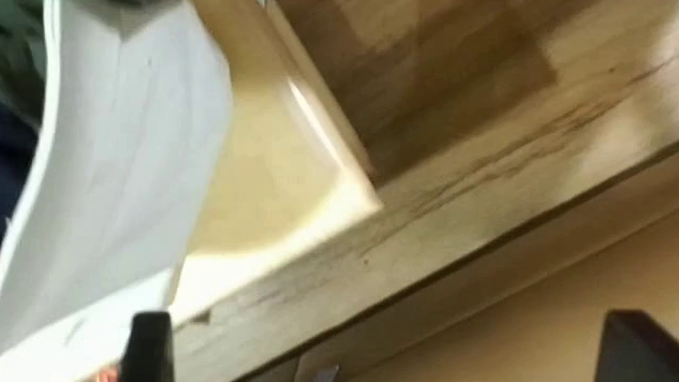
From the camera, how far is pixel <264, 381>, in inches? Estimated at 41.9 in.
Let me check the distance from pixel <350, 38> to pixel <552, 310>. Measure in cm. They're about 56.2 cm apart.
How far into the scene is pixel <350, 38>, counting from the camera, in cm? Around 115.3 cm.
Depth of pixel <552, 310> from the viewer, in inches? Depth: 28.7 in.
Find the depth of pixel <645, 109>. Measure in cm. Roughly 114.1 cm.
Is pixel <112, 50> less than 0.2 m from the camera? No.
